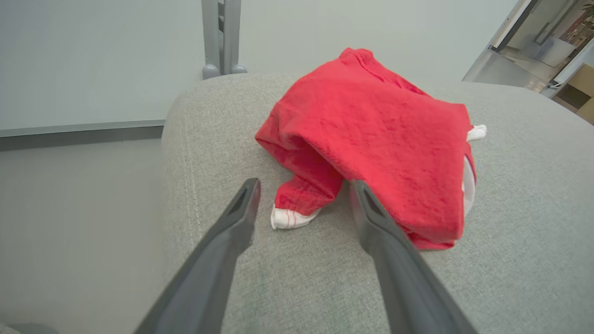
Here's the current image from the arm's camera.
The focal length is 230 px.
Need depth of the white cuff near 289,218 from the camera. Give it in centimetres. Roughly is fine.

17 centimeters

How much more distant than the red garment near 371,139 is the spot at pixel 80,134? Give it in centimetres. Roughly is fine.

49 centimeters

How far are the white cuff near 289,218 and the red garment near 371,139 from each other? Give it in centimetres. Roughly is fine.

8 centimeters

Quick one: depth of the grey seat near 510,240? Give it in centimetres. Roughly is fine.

19 centimeters

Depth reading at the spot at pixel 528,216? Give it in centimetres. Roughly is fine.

22 centimeters

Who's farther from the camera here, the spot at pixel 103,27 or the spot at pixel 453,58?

The spot at pixel 453,58

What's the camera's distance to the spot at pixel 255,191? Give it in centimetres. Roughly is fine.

10 centimeters

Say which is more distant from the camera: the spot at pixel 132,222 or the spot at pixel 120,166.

The spot at pixel 120,166

